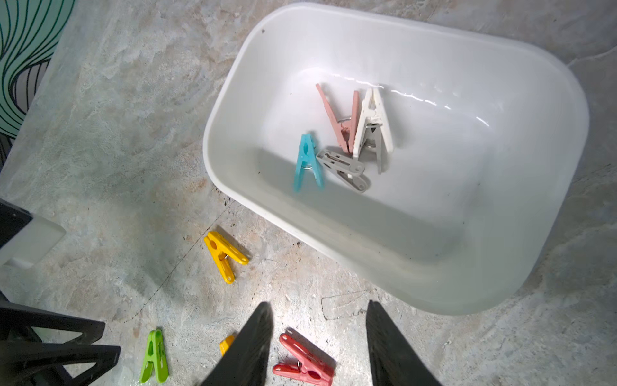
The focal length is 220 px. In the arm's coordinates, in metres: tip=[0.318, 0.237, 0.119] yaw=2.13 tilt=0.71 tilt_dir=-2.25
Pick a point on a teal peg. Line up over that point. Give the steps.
Teal peg: at (307, 163)
Where the gripper would land: (347, 274)
Error right in the image ≈ -0.038 m
Error up in the image ≈ 0.100 m
Image right, in the arm's axes = (cos(yaw), sin(yaw)) = (cos(2.13), sin(2.13)) = (-0.531, 0.848)
Image up, in the arm's axes = (-sin(yaw), cos(yaw)) = (-0.848, -0.531)
Move = error right * image right + error up * image up = -0.038 * (-0.531, 0.848) + 0.100 * (-0.848, -0.531) = (-0.065, -0.085) m
Target = tip + move = (0.318, 0.237) + (-0.065, -0.085) = (0.253, 0.152) m
Length of the move = sqrt((-0.065)^2 + (-0.085)^2) = 0.107 m
Lined up before moving (within 0.02 m)? 0.107 >= 0.02, so no
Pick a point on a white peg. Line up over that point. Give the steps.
White peg: at (373, 119)
Where the gripper would land: (347, 274)
Error right in the image ≈ 0.029 m
Error up in the image ≈ 0.132 m
Image right, in the arm's axes = (cos(yaw), sin(yaw)) = (cos(2.13), sin(2.13)) = (-0.531, 0.848)
Image up, in the arm's axes = (-sin(yaw), cos(yaw)) = (-0.848, -0.531)
Move = error right * image right + error up * image up = 0.029 * (-0.531, 0.848) + 0.132 * (-0.848, -0.531) = (-0.127, -0.045) m
Target = tip + move = (0.318, 0.237) + (-0.127, -0.045) = (0.191, 0.192) m
Length of the move = sqrt((-0.127)^2 + (-0.045)^2) = 0.135 m
Lined up before moving (within 0.02 m)? 0.135 >= 0.02, so no
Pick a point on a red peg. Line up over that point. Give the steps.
Red peg: at (303, 364)
Where the gripper would land: (347, 274)
Error right in the image ≈ -0.039 m
Error up in the image ≈ -0.072 m
Image right, in the arm's axes = (cos(yaw), sin(yaw)) = (cos(2.13), sin(2.13)) = (-0.531, 0.848)
Image up, in the arm's axes = (-sin(yaw), cos(yaw)) = (-0.848, -0.531)
Move = error right * image right + error up * image up = -0.039 * (-0.531, 0.848) + (-0.072) * (-0.848, -0.531) = (0.082, 0.005) m
Target = tip + move = (0.318, 0.237) + (0.082, 0.005) = (0.400, 0.242) m
Length of the move = sqrt(0.082^2 + 0.005^2) = 0.082 m
Lined up before moving (within 0.02 m)? 0.082 >= 0.02, so no
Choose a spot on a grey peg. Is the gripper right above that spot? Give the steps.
Grey peg: at (344, 169)
Where the gripper would land: (347, 274)
Error right in the image ≈ 0.000 m
Error up in the image ≈ 0.091 m
Image right, in the arm's axes = (cos(yaw), sin(yaw)) = (cos(2.13), sin(2.13)) = (-0.531, 0.848)
Image up, in the arm's axes = (-sin(yaw), cos(yaw)) = (-0.848, -0.531)
Move = error right * image right + error up * image up = 0.000 * (-0.531, 0.848) + 0.091 * (-0.848, -0.531) = (-0.077, -0.048) m
Target = tip + move = (0.318, 0.237) + (-0.077, -0.048) = (0.241, 0.189) m
Length of the move = sqrt((-0.077)^2 + (-0.048)^2) = 0.091 m
Lined up (within 0.02 m)? 0.091 >= 0.02, so no
